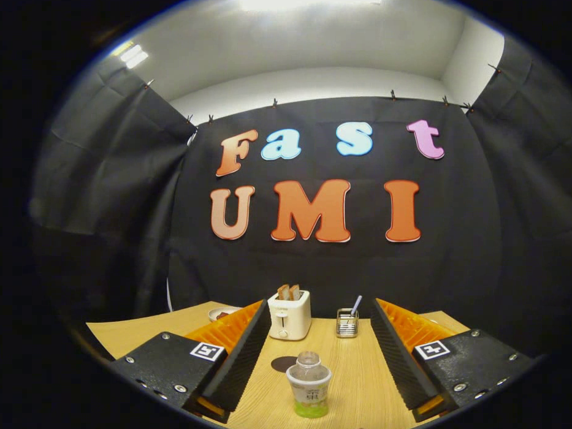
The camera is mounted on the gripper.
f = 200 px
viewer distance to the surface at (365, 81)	134 centimeters.
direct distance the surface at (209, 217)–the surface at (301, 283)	62 centimeters.
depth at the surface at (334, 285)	72 centimeters.
